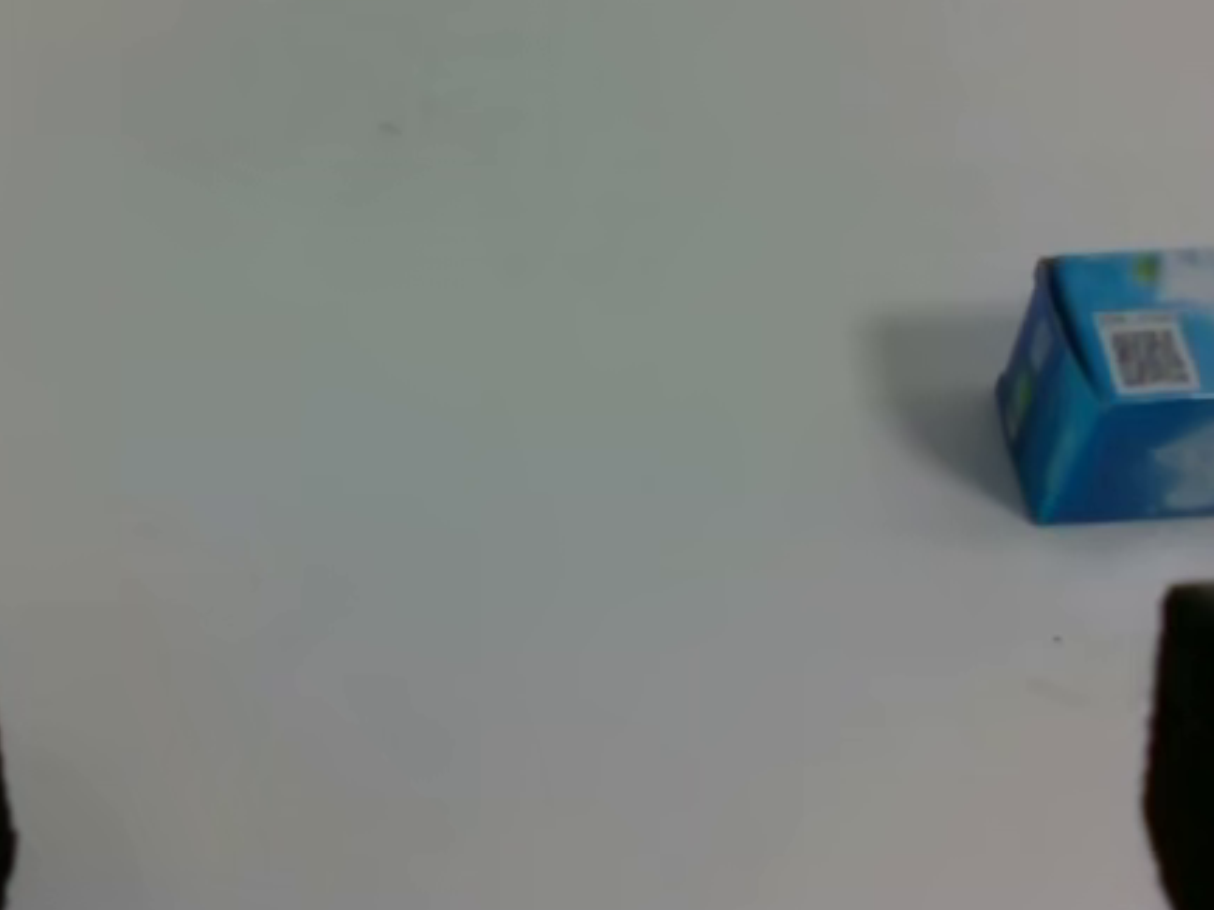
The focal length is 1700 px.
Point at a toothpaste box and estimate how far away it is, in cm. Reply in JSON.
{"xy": [1176, 383], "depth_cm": 37.1}
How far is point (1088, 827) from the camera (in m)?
0.362
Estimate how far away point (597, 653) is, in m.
0.389
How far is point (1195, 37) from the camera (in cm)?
52.3
